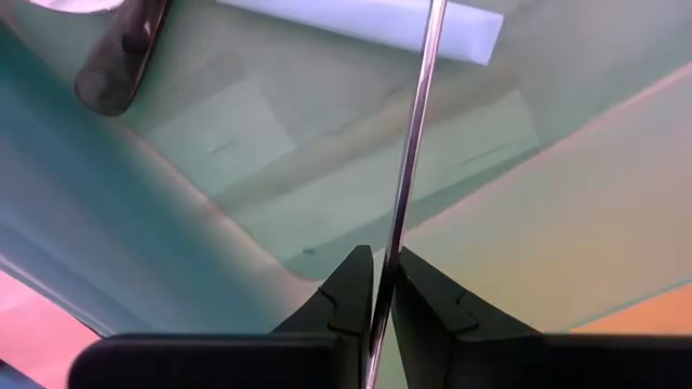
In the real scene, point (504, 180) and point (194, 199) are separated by 132 mm, point to point.
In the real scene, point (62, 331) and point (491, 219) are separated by 252 mm, point to point.
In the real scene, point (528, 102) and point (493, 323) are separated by 92 mm, point to point.
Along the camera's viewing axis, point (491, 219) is 149 mm out.
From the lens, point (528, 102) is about 123 mm away.
